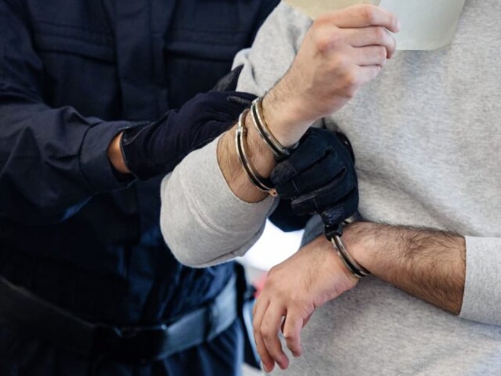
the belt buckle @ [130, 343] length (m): 0.10
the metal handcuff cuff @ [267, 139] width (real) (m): 0.06
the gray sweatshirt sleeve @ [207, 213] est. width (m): 0.12
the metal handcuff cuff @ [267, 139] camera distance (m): 1.29
